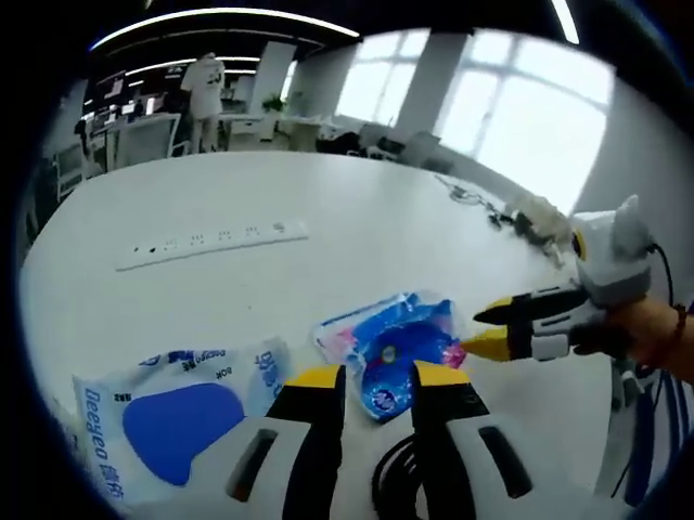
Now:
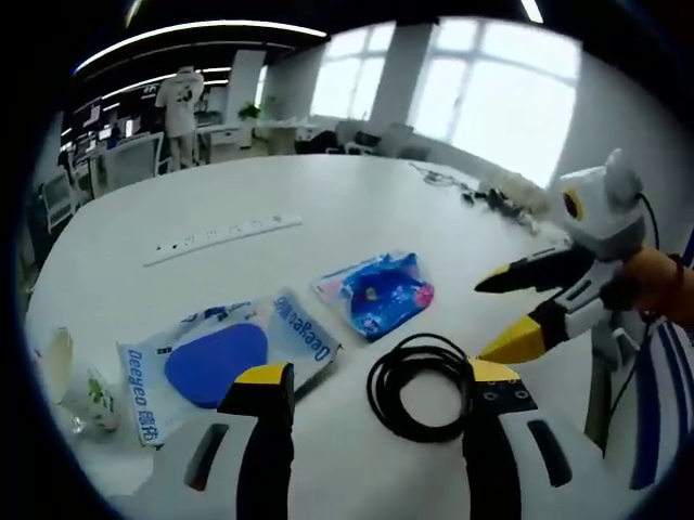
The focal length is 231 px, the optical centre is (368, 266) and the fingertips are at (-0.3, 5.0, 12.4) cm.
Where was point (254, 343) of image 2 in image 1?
[225, 411]
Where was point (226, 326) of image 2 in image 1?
[192, 384]
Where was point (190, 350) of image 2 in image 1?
[150, 404]
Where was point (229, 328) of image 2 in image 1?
[196, 387]
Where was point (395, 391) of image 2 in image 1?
[407, 494]
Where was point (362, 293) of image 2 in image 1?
[378, 355]
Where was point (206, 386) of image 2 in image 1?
[169, 455]
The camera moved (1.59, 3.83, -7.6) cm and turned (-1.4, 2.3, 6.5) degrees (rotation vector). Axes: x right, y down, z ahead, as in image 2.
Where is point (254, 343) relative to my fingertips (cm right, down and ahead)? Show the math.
Match in image 1: (225, 411)
Lens distortion: too large to triangulate
Estimated depth ≈ 18.3 cm
Right of the camera ≈ -10.5 cm
Down from the camera ≈ 7.0 cm
Offset = (right, down, depth) − fingertips = (-10.5, 7.0, 18.3) − (-0.3, 5.0, 12.4) = (-10.2, 2.0, 5.9) cm
Between the fingers? no
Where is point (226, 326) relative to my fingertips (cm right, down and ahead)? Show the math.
Match in image 1: (192, 384)
Lens distortion: too large to triangulate
Estimated depth ≈ 19.3 cm
Right of the camera ≈ -14.3 cm
Down from the camera ≈ 6.0 cm
Offset = (right, down, depth) − fingertips = (-14.3, 6.0, 19.3) − (-0.3, 5.0, 12.4) = (-14.0, 1.0, 6.9) cm
Between the fingers? no
